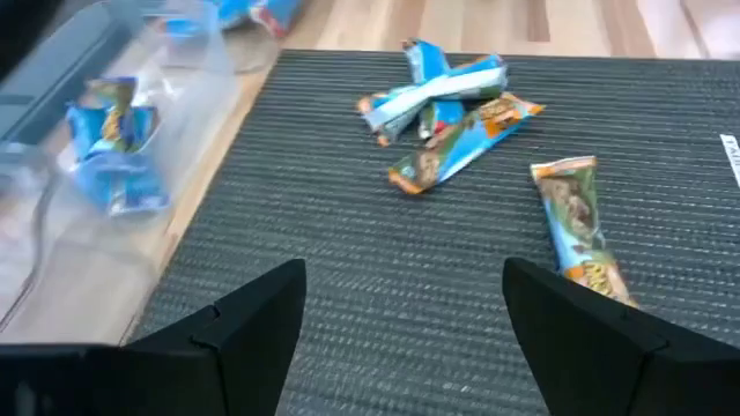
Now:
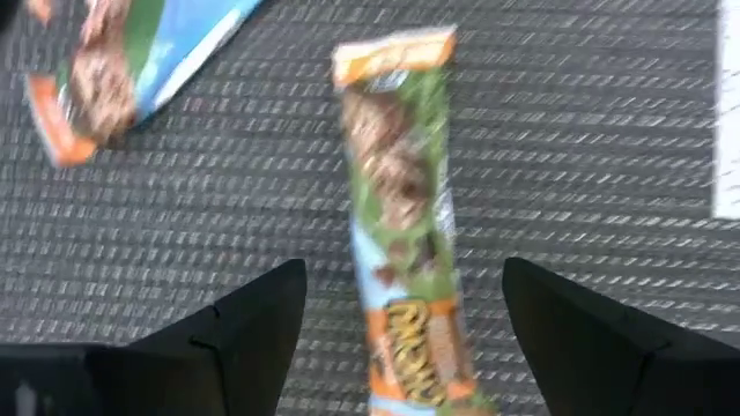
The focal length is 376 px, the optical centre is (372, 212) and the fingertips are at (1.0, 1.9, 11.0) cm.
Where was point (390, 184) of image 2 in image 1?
[574, 212]
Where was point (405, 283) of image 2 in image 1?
[590, 253]
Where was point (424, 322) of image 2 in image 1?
[605, 272]
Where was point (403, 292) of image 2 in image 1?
[590, 258]
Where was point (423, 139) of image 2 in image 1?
[587, 196]
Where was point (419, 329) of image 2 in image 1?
[602, 274]
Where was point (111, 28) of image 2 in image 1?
[438, 145]
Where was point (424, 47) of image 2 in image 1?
[582, 161]
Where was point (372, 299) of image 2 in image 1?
[573, 260]
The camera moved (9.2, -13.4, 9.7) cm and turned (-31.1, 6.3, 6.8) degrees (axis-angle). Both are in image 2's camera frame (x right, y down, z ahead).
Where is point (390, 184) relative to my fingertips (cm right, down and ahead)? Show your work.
In image 1: (574, 212)
Lens distortion: small
With the camera's turn undone = (574, 212) rotated by (31.1, -6.3, -6.8) degrees = (539, -35)
Disparity in y = -35 − 184 = -219 px
Pixels from centre = -35 − 212 = -247 px
Depth = (focal length × move down − pixels from centre × move ahead) ÷ disparity = (376 × (-13.4) − (-247) × 9.7) ÷ (-219) = (-5038.4 − (-2395.9)) ÷ (-219) = -2642.5 ÷ (-219) = 12.1 cm
Right of the camera = (x − centre x) × depth ÷ focal length = (390 − 372) × 12.1 ÷ 376 = 0.6 cm
Down from the camera = (y − centre y) × depth ÷ focal length = (184 − 212) × 12.1 ÷ 376 = -0.9 cm
From the fingertips = (right, down, depth) − fingertips = (0.6, -0.9, 12.1) − (1.0, 1.9, 11.0) = (-0.4, -2.8, 1.1) cm
Between the fingers? no
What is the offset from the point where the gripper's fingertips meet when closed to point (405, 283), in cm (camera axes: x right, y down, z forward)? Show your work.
In image 1: (590, 253)
Lens distortion: small
With the camera's turn undone = (590, 253) rotated by (31.1, -6.3, -6.8) degrees = (549, 15)
Disparity in y = 15 − 283 = -268 px
Pixels from centre = 15 − 212 = -197 px
Depth = (focal length × move down − pixels from centre × move ahead) ÷ disparity = (376 × (-13.4) − (-197) × 9.7) ÷ (-268) = (-5038.4 − (-1910.9)) ÷ (-268) = -3127.5 ÷ (-268) = 11.7 cm
Right of the camera = (x − centre x) × depth ÷ focal length = (405 − 372) × 11.7 ÷ 376 = 1.0 cm
Down from the camera = (y − centre y) × depth ÷ focal length = (283 − 212) × 11.7 ÷ 376 = 2.2 cm
From the fingertips = (right, down, depth) − fingertips = (1.0, 2.2, 11.7) − (1.0, 1.9, 11.0) = (0.0, 0.3, 0.7) cm
Between the fingers? maybe
